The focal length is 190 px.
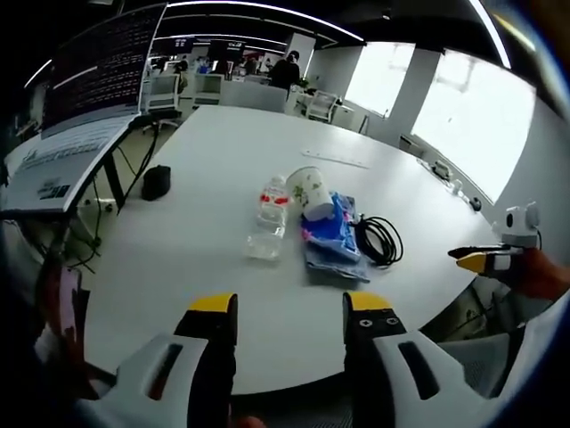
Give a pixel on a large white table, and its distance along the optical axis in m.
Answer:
(214,178), 0.380 m

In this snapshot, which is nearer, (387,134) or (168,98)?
(168,98)

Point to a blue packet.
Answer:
(331, 236)

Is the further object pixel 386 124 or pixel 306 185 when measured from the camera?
pixel 386 124

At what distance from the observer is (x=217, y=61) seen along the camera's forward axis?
6.849ft

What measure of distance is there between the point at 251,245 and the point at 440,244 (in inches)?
21.35

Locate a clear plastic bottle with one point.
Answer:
[270, 218]

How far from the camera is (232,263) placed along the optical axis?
0.247 metres

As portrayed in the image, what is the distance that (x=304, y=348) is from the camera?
0.597ft

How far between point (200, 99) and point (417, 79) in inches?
136.59

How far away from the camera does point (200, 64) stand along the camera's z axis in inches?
82.59

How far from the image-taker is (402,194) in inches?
23.91

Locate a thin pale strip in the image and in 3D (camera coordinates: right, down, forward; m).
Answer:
(334, 159), at (0.158, -0.193, 0.649)

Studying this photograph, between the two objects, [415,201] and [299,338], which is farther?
[415,201]

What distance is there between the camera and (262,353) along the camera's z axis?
166 millimetres

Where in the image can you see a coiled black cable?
(381, 238)

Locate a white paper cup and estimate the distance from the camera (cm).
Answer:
(312, 192), 30.5 cm

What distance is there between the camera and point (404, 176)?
792 mm

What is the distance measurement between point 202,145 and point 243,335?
19.48 inches

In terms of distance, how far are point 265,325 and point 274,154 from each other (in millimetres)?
465

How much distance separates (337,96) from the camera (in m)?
3.046

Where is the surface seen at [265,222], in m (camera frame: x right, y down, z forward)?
(-0.038, 0.015, 0.286)

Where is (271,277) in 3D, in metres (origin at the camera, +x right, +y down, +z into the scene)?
(-0.027, 0.090, 0.248)
